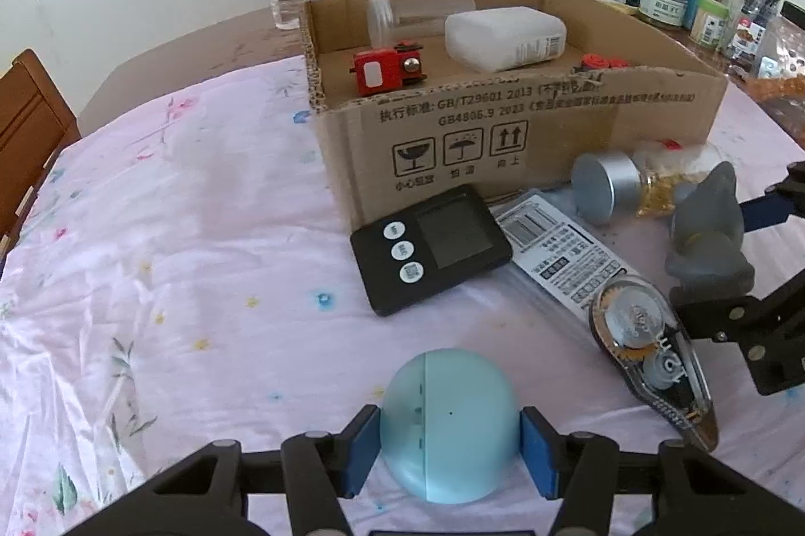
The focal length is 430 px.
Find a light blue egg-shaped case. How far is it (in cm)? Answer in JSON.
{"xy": [448, 421], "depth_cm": 13.4}
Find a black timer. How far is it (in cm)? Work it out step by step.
Location: (431, 249)
Endpoints: (361, 277), (494, 219)
Apparent span = sqrt((494 - 361)^2 + (277 - 219)^2) = 145 px
Actual span ≈ 6.8 cm
Distance from the camera = focal length * actual span / apparent span = 430 * 6.8 / 145 = 20.2 cm
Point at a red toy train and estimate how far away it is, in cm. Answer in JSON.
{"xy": [387, 68], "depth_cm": 24.7}
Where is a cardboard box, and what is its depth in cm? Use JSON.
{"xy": [513, 121], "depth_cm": 18.6}
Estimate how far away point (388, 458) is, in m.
0.136
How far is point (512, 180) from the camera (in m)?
0.220
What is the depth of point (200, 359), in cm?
17.4
